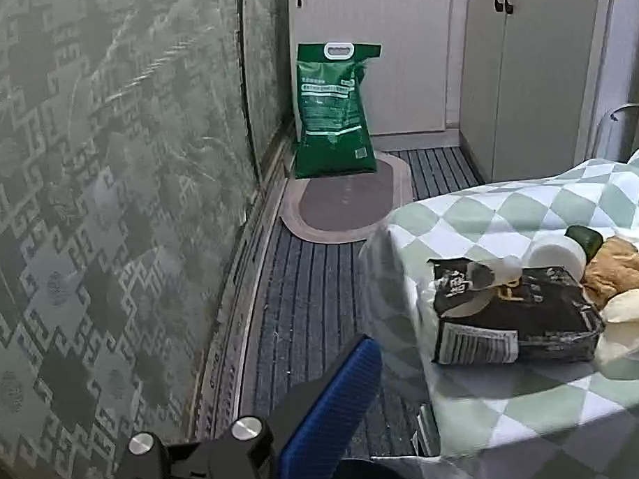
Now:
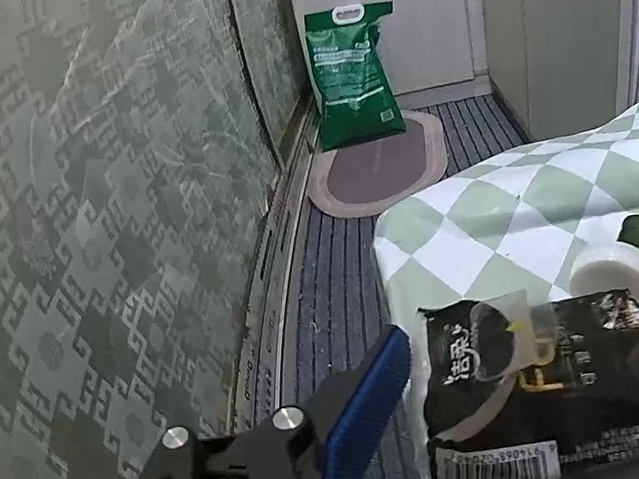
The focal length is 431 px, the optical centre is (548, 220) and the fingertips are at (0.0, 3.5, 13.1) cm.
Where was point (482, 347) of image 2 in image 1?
[474, 277]
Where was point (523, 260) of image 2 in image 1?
[495, 250]
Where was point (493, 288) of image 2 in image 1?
[478, 258]
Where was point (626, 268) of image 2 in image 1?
[567, 251]
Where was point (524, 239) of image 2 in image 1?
[496, 238]
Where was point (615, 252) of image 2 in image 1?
[561, 241]
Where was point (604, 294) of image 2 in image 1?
[548, 268]
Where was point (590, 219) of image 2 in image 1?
[544, 231]
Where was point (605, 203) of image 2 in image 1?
[556, 222]
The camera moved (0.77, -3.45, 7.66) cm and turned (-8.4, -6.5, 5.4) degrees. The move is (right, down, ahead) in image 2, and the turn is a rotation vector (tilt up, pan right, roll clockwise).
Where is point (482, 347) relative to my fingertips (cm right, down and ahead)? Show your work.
Same point in image 1: (474, 277)
Lens distortion: small
With the camera's turn undone = (474, 277) rotated by (8.4, 6.5, -5.4) degrees = (527, 217)
Shift in y = 217 - 347 = -130 px
Pixels from centre = 217 - 220 = -3 px
Depth = (focal length · move down - pixels from centre · move ahead) / shift = (431 · (-3.45) - (-3) · 7.66) / (-130) = (-1486.95 - (-22.98)) / (-130) = -1463.97 / (-130) = 11.3 cm
Right of the camera ≈ -1.8 cm
Down from the camera ≈ 3.5 cm
From the fingertips = (right, down, depth) - fingertips = (-1.8, 3.5, 11.3) - (0.0, 3.5, 13.1) = (-1.8, 0.0, -1.8) cm
Between the fingers? yes
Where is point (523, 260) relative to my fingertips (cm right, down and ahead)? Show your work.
Same point in image 1: (495, 250)
Lens distortion: small
With the camera's turn undone = (495, 250) rotated by (8.4, 6.5, -5.4) degrees = (544, 189)
Shift in y = 189 - 260 = -71 px
Pixels from centre = 189 - 220 = -31 px
Depth = (focal length · move down - pixels from centre · move ahead) / shift = (431 · (-3.45) - (-31) · 7.66) / (-71) = (-1486.95 - (-237.46)) / (-71) = -1249.49 / (-71) = 17.6 cm
Right of the camera = (x - centre x) · depth / focal length = (523 - 548) · 17.6 / 431 = -1.0 cm
Down from the camera = (y - centre y) · depth / focal length = (260 - 220) · 17.6 / 431 = 1.6 cm
From the fingertips = (right, down, depth) - fingertips = (-1.0, 1.6, 17.6) - (0.0, 3.5, 13.1) = (-1.0, -1.9, 4.5) cm
Between the fingers? no
